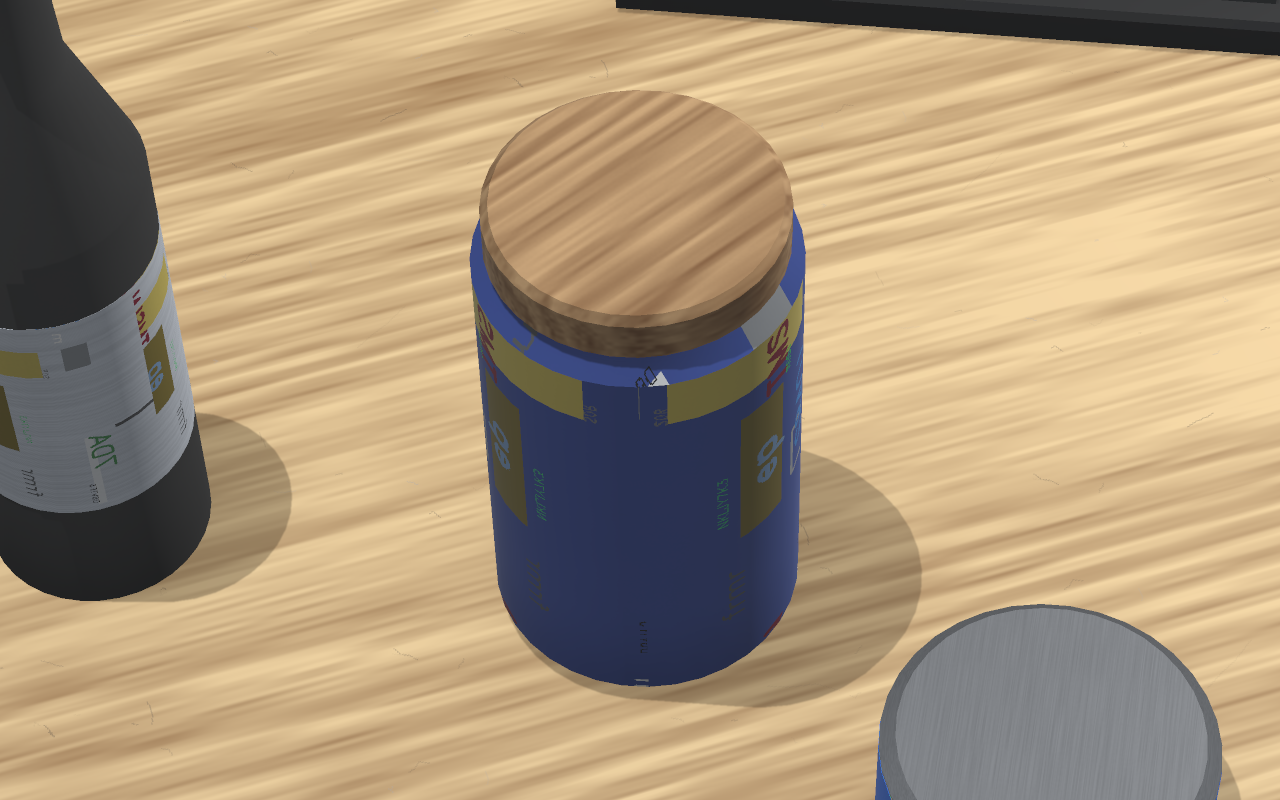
The depth at the jar at pixel (641, 384) is 846 mm.
The depth at the surface at (820, 467) is 996 mm.
The depth at the surface at (221, 97) is 1085 mm.
The depth at the surface at (991, 728) is 901 mm.
The depth at the surface at (983, 131) is 1071 mm.
The depth at the surface at (1142, 683) is 909 mm.
